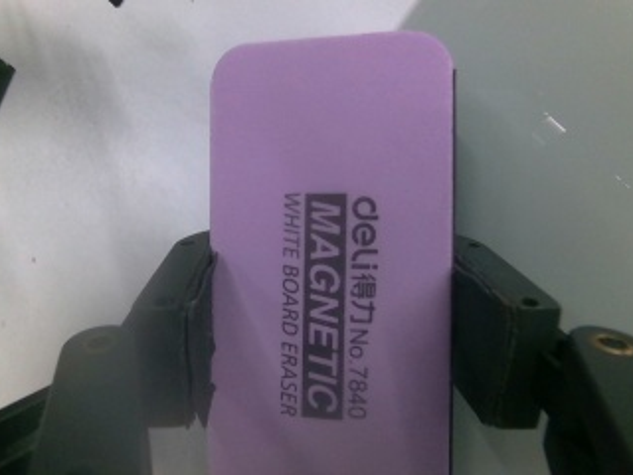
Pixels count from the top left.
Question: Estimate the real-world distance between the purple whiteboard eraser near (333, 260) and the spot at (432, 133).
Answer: Roughly 1.1in in a straight line.

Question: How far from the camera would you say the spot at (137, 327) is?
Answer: Estimated at 2.6in.

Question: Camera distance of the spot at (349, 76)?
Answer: 3.1in, roughly.

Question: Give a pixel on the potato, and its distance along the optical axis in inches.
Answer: I don't see a potato.

